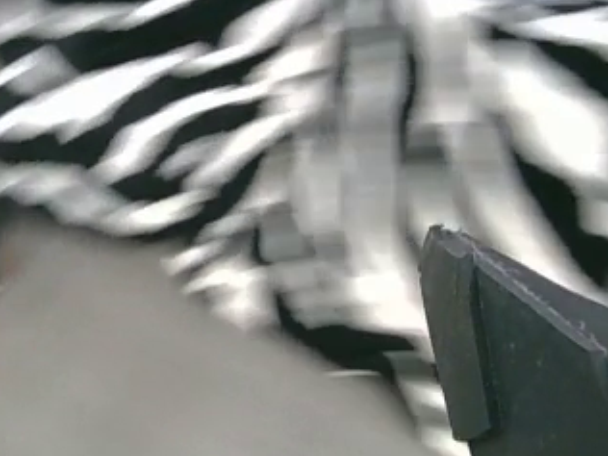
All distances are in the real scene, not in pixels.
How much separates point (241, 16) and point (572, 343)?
559mm

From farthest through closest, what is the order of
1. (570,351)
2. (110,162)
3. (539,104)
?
(110,162) → (539,104) → (570,351)

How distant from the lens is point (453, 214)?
58.9 centimetres

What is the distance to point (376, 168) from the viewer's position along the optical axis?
0.59 meters

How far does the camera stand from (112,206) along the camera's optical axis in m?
0.68

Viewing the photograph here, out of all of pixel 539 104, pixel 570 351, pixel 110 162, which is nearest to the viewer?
pixel 570 351

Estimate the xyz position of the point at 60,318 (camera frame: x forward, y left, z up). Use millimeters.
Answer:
(651, 213, -79)

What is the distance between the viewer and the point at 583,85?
595 mm

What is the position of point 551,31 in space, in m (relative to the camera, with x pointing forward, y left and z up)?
(0.596, -0.192, 0.154)

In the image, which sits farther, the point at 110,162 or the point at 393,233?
the point at 110,162

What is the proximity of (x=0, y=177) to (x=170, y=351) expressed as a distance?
0.23 meters

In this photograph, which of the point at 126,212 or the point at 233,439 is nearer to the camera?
the point at 233,439

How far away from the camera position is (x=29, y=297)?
2.156 feet

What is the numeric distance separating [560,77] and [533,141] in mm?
55

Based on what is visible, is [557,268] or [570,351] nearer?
[570,351]

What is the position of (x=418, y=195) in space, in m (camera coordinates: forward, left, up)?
(0.592, -0.086, 0.026)

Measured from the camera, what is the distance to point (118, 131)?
626mm

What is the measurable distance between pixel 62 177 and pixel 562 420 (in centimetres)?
63.4

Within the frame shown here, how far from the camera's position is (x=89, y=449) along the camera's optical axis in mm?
597

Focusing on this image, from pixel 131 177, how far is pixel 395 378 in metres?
0.28

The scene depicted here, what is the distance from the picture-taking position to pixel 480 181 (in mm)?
591

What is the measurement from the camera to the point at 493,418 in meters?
0.12

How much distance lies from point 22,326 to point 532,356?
604mm
